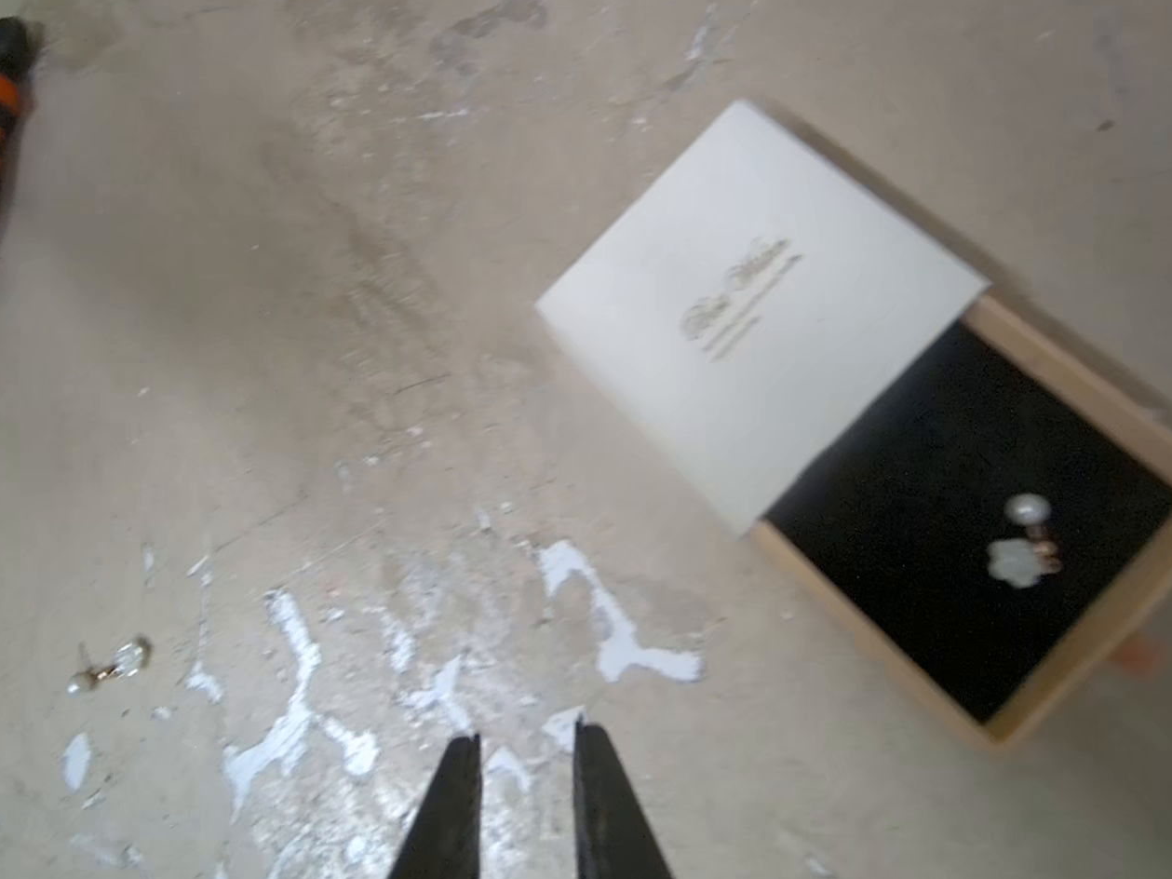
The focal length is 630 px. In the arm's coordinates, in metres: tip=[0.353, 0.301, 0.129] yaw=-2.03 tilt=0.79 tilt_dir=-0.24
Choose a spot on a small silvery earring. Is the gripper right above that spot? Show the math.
Small silvery earring: pixel (1020, 561)
Where the gripper would land: (602, 693)
Gap right in the picture ≈ 0.115 m
Gap up in the picture ≈ 0.036 m
Picture right, in the arm's axes = (cos(yaw), sin(yaw)) = (cos(-2.03), sin(-2.03)) = (-0.443, -0.896)
Picture up, in the arm's axes = (-sin(yaw), cos(yaw)) = (0.896, -0.443)
Move = gap right · picture right + gap up · picture up = 0.115 · (-0.443, -0.896) + 0.036 · (0.896, -0.443) = (-0.019, -0.119) m
New position = tip + move = (0.353, 0.301) + (-0.019, -0.119) = (0.334, 0.182) m
Distance to move = √((-0.019)² + (-0.119)²) = 0.121 m
Lined up (within 0.02 m)? 0.121 ≥ 0.02, so no
